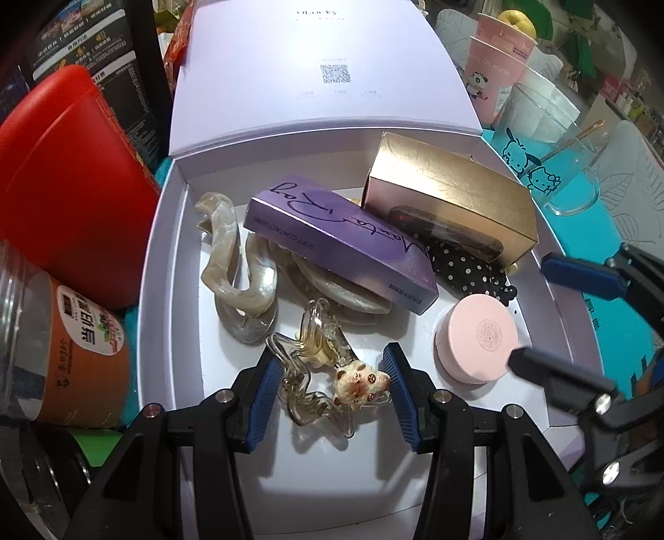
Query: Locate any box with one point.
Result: (157, 290)
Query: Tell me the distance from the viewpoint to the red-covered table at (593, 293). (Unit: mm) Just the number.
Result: not visible
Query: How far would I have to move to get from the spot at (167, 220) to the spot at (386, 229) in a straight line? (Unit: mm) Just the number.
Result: 117
